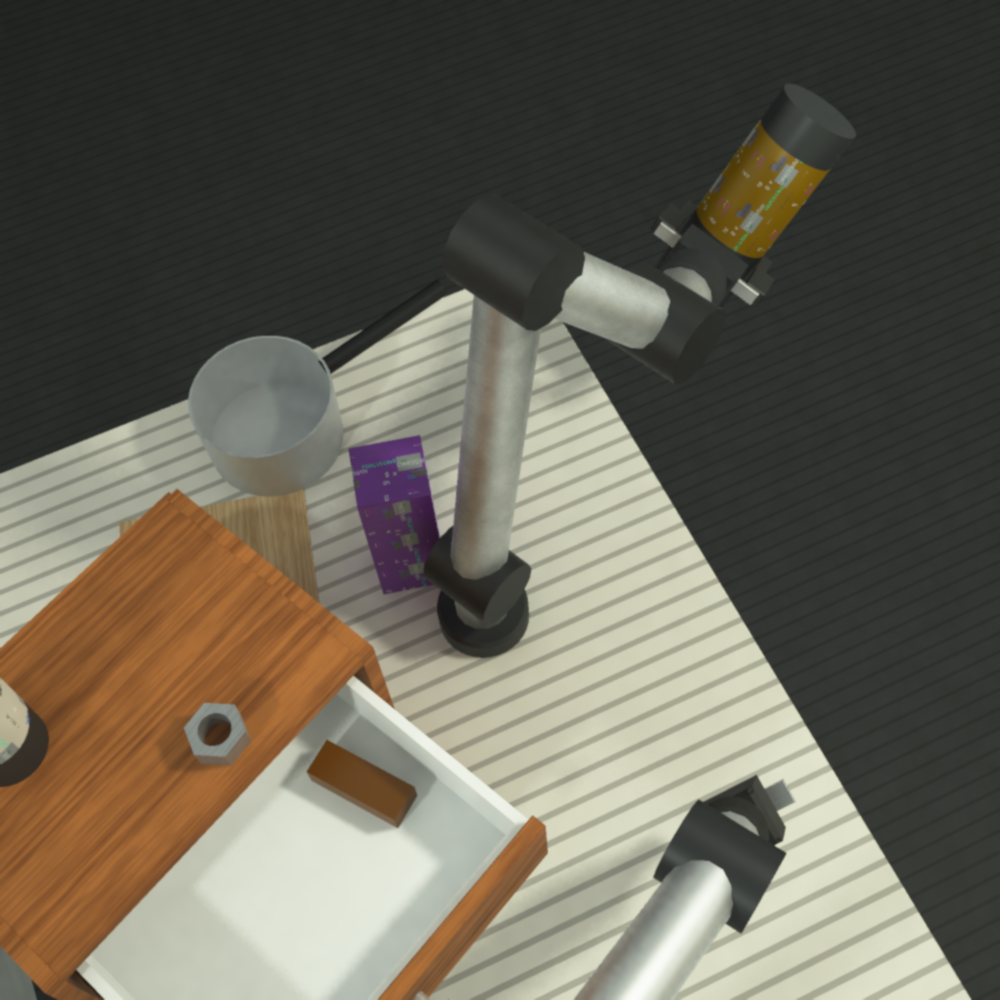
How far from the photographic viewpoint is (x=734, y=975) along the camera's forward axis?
1.328 m

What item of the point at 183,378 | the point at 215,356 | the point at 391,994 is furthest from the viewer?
the point at 183,378

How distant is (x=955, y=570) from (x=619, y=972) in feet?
5.670

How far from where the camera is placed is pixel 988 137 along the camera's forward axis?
294.9 cm

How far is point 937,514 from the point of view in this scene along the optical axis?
2.512 meters

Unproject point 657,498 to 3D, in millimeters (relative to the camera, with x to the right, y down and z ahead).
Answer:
(185, -2, 1591)

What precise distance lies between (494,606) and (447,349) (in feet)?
1.433

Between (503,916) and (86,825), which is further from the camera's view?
(503,916)

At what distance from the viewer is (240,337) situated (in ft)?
9.169

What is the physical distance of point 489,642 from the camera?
1475mm

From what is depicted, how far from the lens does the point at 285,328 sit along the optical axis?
2.800m

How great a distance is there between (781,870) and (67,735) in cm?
74.7

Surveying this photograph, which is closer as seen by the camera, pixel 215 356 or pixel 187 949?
pixel 187 949

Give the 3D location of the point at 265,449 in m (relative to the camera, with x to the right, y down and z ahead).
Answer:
(-0.285, -0.061, 1.646)

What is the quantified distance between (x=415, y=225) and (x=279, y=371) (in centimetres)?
131.8

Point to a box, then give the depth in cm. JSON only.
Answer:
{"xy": [395, 510], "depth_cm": 138.6}

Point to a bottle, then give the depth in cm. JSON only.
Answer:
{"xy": [772, 175], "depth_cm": 136.4}

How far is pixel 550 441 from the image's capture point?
5.369 ft

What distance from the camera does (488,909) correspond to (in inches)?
37.55
